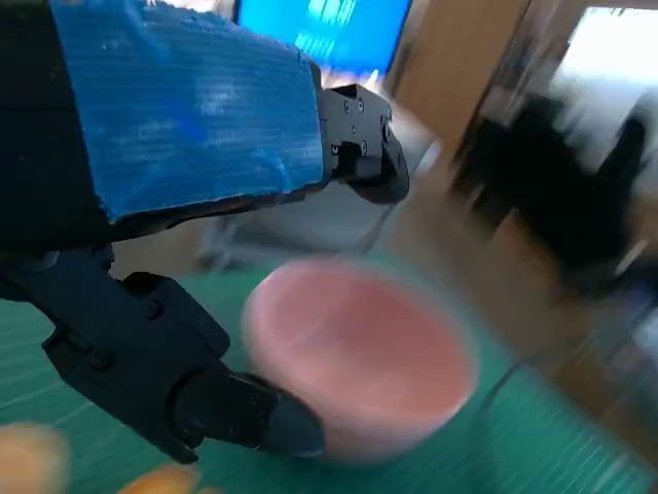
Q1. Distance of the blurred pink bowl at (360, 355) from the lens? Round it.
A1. Around 41 cm

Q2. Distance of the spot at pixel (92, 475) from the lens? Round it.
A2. Around 27 cm

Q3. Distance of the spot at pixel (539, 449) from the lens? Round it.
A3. Around 38 cm

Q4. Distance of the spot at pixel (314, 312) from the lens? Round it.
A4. Around 41 cm

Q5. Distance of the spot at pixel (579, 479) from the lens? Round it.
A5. Around 36 cm

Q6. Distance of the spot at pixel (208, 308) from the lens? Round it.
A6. Around 43 cm

